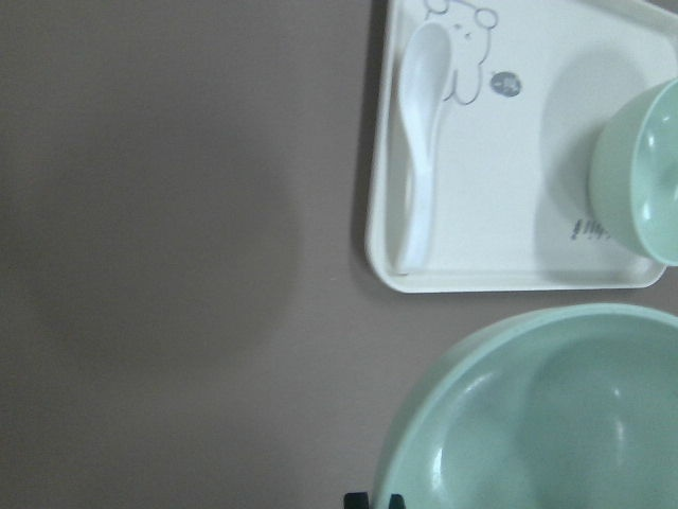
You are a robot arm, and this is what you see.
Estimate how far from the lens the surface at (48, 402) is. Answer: About 23.8 cm.
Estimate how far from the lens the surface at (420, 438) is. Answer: About 19.0 cm.
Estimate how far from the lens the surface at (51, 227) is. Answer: About 23.0 cm.
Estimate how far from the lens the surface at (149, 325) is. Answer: About 25.5 cm.
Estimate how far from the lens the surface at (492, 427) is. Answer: About 20.0 cm.
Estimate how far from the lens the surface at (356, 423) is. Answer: About 31.8 cm.
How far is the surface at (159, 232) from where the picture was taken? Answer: Estimated at 25.1 cm.
